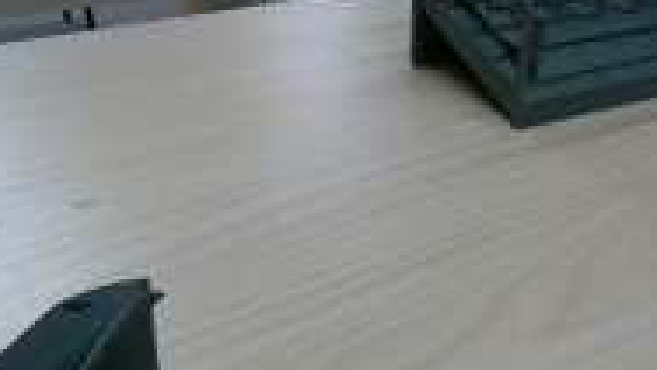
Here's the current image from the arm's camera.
The camera sees the surface at column 29, row 221 at a depth of 289 mm.
The surface at column 508, row 225 has a depth from the camera of 290 mm.
From where the picture was taken, the surface at column 571, row 249 is about 276 mm away.
Weighing the surface at column 365, row 336 against the surface at column 595, row 200 for camera distance, the nearer is the surface at column 365, row 336.
